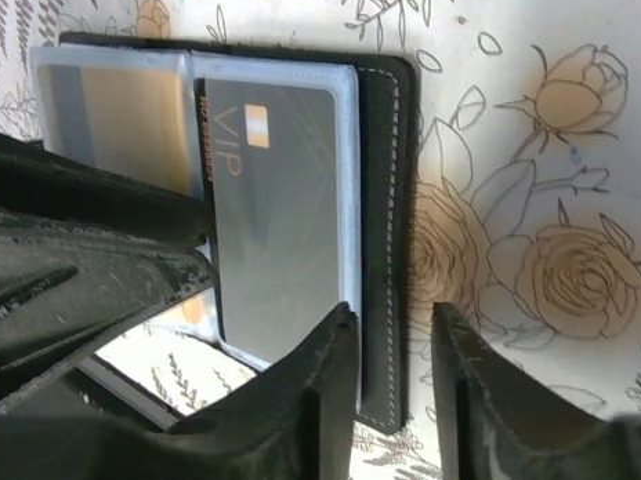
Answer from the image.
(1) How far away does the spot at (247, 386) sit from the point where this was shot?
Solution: It's roughly 9.5 centimetres from the lens.
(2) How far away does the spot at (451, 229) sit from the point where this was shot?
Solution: It's roughly 14.1 centimetres from the lens.
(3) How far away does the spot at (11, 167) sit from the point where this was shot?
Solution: It's roughly 17.7 centimetres from the lens.
